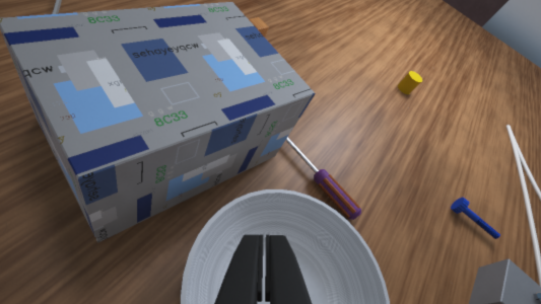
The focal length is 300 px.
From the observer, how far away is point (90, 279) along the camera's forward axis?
191mm

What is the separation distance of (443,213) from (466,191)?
0.067 meters

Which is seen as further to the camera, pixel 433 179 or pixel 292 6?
pixel 292 6

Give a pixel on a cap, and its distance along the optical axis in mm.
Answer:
(409,82), 449 mm

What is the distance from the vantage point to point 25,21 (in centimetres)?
17.5

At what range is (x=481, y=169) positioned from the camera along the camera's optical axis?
0.418 metres

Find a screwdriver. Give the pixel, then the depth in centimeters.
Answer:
(331, 187), 28.6 centimeters

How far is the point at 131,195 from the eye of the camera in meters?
0.179

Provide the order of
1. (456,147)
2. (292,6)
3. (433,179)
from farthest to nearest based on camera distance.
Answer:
(292,6) > (456,147) > (433,179)

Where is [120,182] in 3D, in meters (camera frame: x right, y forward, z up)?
(-0.081, 0.160, -0.017)

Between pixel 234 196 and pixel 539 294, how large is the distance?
283 millimetres

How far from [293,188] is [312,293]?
0.308 feet

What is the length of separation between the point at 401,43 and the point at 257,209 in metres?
0.487

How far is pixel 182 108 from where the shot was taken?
179 millimetres

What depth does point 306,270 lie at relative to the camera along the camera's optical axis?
241 millimetres

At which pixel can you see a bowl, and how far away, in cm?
(319, 253), 24.9 cm

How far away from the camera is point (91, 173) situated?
13.9cm

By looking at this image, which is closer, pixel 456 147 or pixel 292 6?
pixel 456 147

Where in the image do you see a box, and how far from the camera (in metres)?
(153,102), 0.174 metres

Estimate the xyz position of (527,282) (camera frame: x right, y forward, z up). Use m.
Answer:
(0.237, 0.277, -0.121)

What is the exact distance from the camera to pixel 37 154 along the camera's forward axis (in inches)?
8.80
